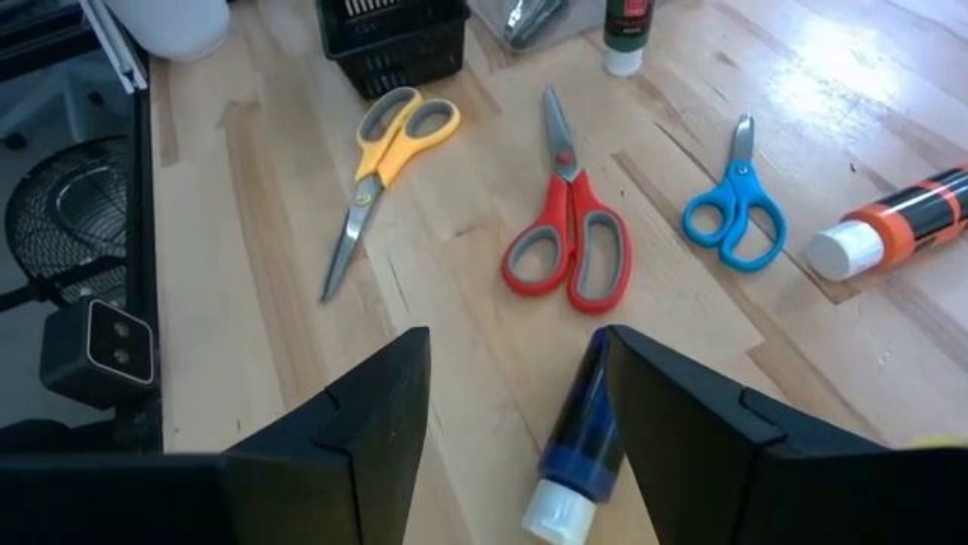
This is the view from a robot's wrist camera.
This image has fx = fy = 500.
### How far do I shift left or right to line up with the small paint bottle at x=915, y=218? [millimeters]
210 mm right, more or less.

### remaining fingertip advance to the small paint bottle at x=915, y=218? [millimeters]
Approx. 146 mm.

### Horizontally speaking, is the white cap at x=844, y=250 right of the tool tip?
Yes.

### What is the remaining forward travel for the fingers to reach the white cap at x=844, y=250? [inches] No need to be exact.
Around 5 in forward.

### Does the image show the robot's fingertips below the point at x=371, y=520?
No.

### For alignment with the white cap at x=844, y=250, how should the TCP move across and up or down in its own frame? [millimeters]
You'd move 173 mm right and 22 mm down.

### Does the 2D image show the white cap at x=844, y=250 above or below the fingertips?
The white cap at x=844, y=250 appears above the fingertips in the 2D image.

